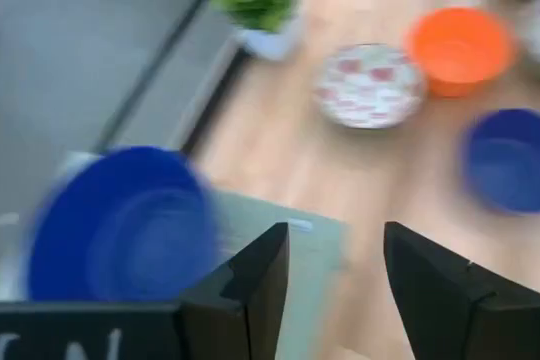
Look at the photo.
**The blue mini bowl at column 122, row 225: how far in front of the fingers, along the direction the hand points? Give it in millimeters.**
About 108 mm.

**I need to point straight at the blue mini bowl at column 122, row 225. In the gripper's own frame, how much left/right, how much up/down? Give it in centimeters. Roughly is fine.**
Left 14 cm, down 5 cm.

